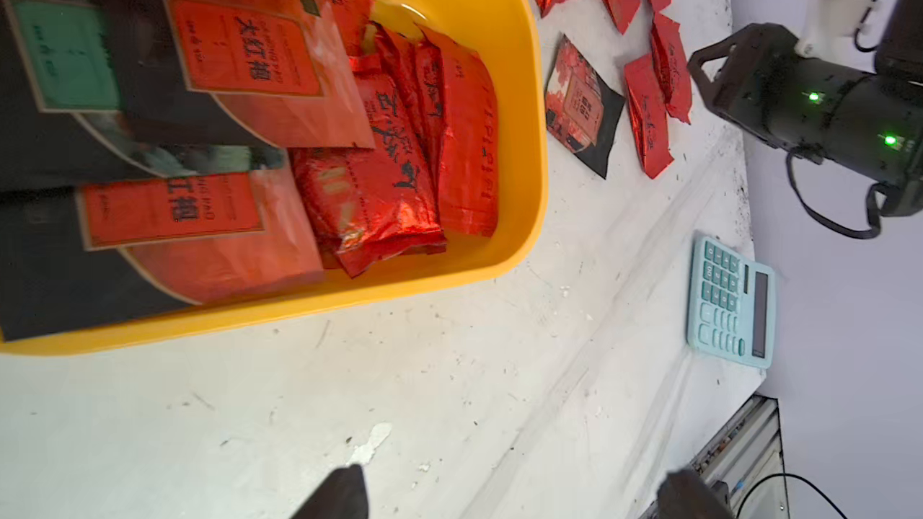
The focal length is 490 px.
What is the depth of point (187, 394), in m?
0.203
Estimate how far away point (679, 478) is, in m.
0.089
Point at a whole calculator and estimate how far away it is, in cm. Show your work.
Position in the image: (730, 283)
Opposite edges: (728, 358), (737, 254)
Apparent size = sqrt((737 - 728)^2 + (358 - 254)^2) = 104 px
Physical size ≈ 11.6 cm
Depth = focal length * physical size / apparent size = 490 * 11.6 / 104 = 54.7 cm
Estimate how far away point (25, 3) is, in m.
0.145
